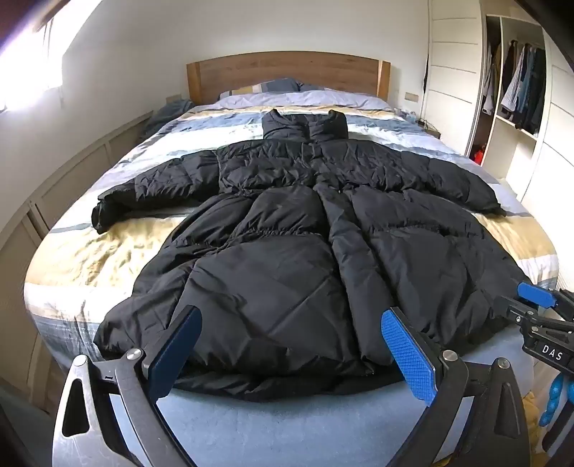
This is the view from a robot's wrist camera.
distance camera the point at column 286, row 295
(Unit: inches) 7.5 in
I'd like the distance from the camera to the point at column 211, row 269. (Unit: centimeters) 22.9 cm
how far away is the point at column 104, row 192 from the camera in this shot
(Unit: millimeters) 363 mm
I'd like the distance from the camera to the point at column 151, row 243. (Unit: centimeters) 35.9 cm
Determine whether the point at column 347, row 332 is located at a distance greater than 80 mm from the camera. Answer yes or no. yes
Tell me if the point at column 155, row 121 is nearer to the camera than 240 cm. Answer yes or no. yes
